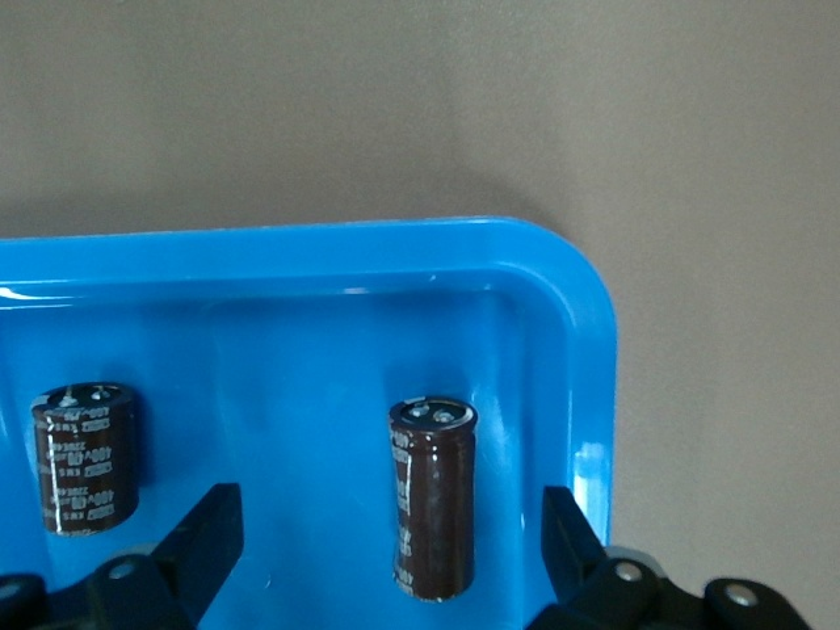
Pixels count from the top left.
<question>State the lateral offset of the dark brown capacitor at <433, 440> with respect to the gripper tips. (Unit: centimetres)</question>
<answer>Right by 1.3cm.</answer>
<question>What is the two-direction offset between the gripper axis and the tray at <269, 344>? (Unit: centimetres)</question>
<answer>Left by 4.5cm and up by 5.2cm.</answer>
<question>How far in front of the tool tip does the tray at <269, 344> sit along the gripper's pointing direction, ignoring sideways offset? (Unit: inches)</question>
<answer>0.8in.</answer>
